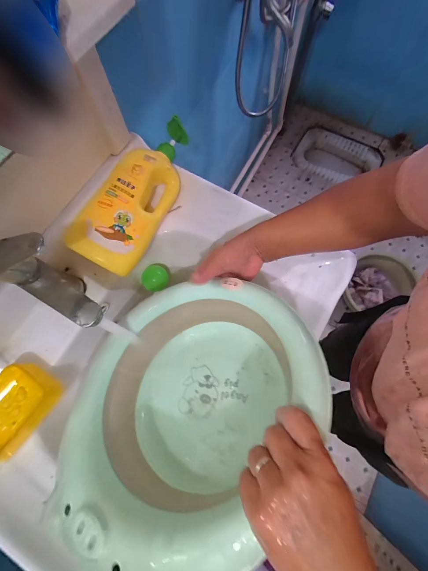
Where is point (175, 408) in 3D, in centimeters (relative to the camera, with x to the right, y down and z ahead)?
(-5.8, 18.3, 37.8)

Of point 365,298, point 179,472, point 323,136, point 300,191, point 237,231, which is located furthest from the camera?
point 323,136

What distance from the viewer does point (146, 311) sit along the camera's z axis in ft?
1.308

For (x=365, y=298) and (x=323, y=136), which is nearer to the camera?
(x=365, y=298)

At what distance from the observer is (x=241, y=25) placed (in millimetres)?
685

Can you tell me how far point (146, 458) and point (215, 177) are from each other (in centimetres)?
122.1

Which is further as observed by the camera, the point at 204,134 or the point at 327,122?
the point at 327,122

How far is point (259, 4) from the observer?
656mm

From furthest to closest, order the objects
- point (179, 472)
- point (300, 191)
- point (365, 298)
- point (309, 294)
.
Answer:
point (300, 191) > point (365, 298) > point (309, 294) > point (179, 472)

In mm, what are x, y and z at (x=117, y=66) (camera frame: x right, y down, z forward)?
(-221, -502, 583)

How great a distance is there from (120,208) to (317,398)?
0.383m

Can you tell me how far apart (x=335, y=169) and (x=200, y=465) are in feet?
5.558

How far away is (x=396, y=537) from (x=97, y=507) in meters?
1.106

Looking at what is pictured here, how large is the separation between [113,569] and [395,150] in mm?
2119

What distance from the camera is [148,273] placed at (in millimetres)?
511

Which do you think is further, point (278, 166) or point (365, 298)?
point (278, 166)

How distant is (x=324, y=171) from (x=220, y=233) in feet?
4.377

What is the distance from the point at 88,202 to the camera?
0.411 meters

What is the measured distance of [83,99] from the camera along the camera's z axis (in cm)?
37.5

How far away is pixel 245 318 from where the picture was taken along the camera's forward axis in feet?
1.257

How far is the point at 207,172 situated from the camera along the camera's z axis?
124.1 centimetres

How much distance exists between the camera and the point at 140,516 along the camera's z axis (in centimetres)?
23.8

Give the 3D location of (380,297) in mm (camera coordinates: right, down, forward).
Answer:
(777, 57, 1186)
